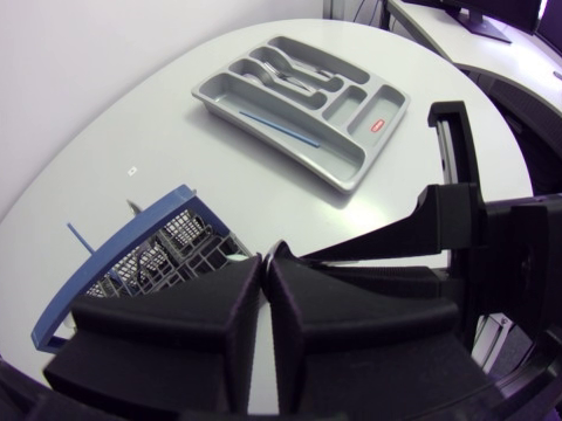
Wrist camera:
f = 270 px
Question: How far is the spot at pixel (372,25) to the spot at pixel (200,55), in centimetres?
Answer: approx. 104.2 centimetres

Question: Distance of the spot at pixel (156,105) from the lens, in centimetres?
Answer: approx. 53.6 centimetres

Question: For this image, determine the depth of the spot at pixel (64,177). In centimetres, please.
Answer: approx. 46.1 centimetres

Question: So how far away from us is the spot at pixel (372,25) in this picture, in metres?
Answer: approx. 1.110 metres

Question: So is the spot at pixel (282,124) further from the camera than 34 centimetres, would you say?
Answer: yes

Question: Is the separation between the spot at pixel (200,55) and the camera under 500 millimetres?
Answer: no

